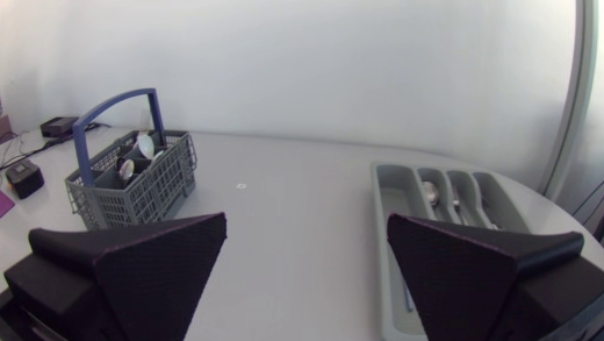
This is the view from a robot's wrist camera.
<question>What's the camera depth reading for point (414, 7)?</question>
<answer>approx. 54.2 cm</answer>
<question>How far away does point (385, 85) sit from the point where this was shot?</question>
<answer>approx. 65.5 cm</answer>
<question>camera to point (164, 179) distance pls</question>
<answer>approx. 38.7 cm</answer>
